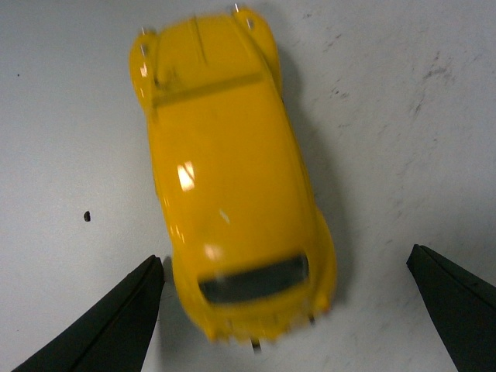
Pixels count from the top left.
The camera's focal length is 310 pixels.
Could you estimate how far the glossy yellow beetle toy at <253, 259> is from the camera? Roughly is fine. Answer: 8 centimetres
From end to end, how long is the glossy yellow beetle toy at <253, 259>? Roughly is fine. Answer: 9 centimetres
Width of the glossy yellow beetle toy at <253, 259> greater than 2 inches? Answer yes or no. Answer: no
